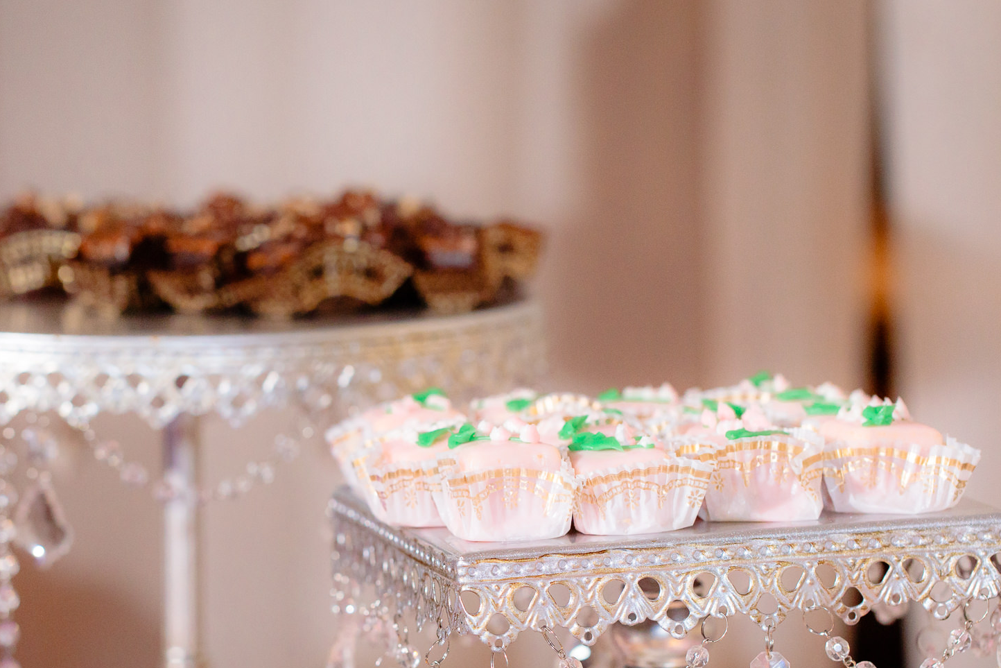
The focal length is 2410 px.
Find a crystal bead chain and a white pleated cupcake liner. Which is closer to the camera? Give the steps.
Crystal bead chain: at (3, 574), depth ≈ 106.6 cm
White pleated cupcake liner: at (896, 476), depth ≈ 82.6 cm
Comparison: 82.6 < 106.6
Answer: white pleated cupcake liner
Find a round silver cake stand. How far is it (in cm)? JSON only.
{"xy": [154, 392], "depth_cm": 102.9}
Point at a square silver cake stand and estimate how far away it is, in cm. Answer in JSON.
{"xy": [654, 640], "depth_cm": 88.4}
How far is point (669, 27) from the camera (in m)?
1.424
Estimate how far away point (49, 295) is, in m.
1.208
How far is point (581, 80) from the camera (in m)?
1.455
